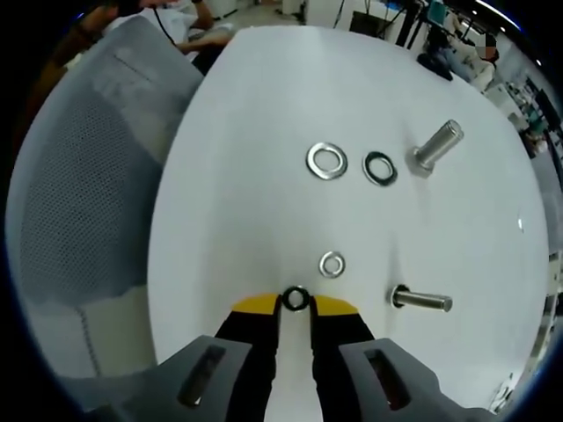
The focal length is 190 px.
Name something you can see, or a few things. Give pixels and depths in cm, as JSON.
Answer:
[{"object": "table", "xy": [247, 132], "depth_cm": 16.0}, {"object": "small bolt", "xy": [422, 301], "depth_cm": 8.0}, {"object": "small washer", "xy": [296, 300], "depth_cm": 12.1}]

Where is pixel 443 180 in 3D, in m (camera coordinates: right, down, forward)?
(0.169, -0.037, 0.148)

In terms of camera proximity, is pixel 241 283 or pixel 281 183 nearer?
pixel 241 283

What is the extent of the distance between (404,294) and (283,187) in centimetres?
12.2

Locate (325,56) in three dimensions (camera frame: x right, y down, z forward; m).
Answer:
(0.057, -0.244, 0.206)

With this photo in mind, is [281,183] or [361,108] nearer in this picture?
[281,183]

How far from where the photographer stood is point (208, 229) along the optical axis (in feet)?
0.45

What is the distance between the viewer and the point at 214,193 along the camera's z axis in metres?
0.14

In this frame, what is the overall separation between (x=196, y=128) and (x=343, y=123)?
0.496ft

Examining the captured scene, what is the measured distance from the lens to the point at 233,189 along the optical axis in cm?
14.4

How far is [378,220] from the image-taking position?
137 millimetres

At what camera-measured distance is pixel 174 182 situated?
148 mm

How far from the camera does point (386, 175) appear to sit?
148 mm

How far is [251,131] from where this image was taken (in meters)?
0.16

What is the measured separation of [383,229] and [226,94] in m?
0.22

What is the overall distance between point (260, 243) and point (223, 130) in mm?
117

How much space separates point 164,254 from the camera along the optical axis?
0.426 ft

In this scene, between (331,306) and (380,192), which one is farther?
(380,192)
